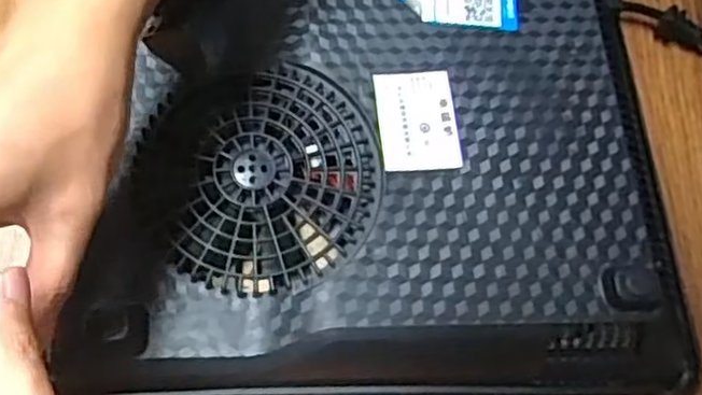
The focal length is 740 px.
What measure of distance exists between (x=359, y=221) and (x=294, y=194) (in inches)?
1.38

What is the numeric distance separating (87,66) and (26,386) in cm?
11.1

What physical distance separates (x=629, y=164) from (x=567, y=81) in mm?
53

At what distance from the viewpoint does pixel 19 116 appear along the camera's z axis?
233mm

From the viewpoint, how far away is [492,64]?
16.27 inches

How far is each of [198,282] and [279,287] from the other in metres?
0.041

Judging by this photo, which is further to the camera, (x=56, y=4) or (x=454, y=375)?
(x=454, y=375)

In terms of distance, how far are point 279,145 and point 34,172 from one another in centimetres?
16.3

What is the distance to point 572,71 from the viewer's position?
419mm

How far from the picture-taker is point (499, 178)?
396 mm

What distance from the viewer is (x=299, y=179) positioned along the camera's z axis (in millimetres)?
377

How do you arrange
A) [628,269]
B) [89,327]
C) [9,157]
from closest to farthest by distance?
1. [9,157]
2. [89,327]
3. [628,269]

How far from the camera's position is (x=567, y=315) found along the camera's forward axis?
0.376 meters

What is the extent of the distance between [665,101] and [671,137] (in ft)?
0.076

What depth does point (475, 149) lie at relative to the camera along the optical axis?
399mm

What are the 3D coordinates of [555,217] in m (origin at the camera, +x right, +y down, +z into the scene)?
(0.101, 0.009, 0.393)

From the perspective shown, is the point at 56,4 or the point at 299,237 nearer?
the point at 56,4

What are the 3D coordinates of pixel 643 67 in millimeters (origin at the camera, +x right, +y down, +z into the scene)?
(182, -83, 493)

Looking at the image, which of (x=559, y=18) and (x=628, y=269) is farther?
(x=559, y=18)

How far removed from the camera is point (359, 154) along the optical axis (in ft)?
1.280

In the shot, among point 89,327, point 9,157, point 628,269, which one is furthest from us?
point 628,269

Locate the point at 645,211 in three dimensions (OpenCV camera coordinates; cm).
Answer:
(14.7, 0.6, 40.2)

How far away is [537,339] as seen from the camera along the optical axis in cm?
38.2
